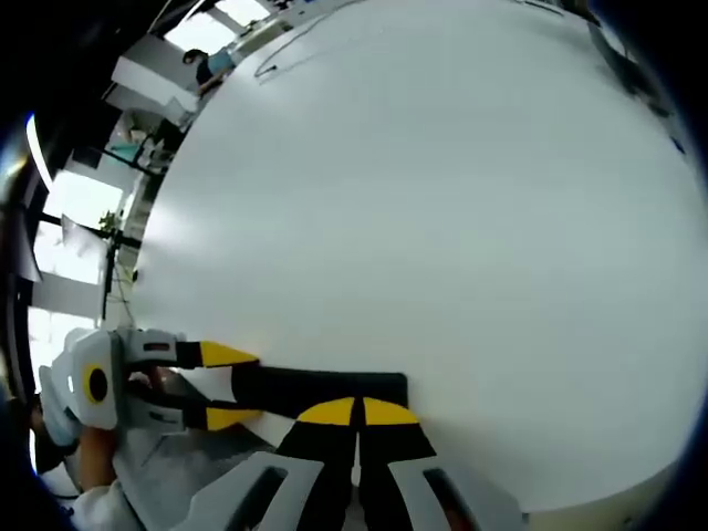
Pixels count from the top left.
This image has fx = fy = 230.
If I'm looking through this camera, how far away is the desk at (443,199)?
around 13.9 centimeters
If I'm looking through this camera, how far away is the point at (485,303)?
around 11.9 centimeters
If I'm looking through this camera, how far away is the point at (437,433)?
around 11.4 centimeters
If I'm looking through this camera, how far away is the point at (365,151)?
around 17.2 centimeters
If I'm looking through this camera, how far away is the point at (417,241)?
around 14.2 centimeters
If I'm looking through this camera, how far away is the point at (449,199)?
around 13.7 centimeters
